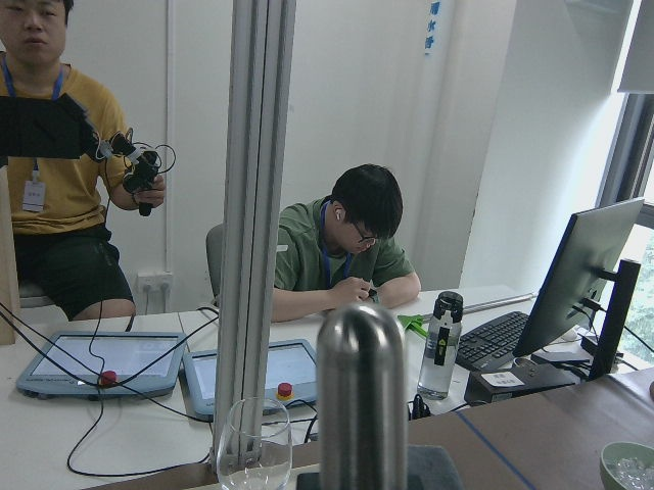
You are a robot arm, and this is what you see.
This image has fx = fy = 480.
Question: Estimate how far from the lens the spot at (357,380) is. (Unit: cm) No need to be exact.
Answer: The spot at (357,380) sits about 14 centimeters away.

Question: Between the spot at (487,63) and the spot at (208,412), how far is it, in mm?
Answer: Somewhere around 2152 millimeters.

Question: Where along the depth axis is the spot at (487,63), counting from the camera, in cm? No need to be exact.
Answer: I'd say 237 centimeters.

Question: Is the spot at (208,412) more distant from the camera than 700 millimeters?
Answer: Yes.

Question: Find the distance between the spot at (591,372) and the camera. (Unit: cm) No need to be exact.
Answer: It's about 113 centimeters away.

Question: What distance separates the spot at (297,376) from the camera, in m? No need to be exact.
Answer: 1.11 meters or so.

